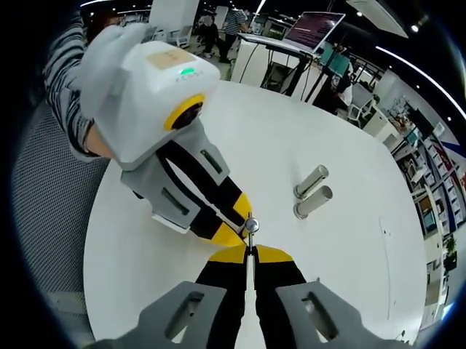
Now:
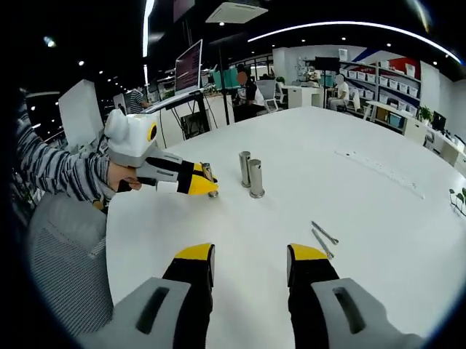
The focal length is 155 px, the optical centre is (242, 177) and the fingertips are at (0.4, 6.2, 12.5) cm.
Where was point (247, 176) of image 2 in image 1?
[305, 188]
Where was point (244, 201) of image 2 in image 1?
[285, 210]
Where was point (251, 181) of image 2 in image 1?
[306, 198]
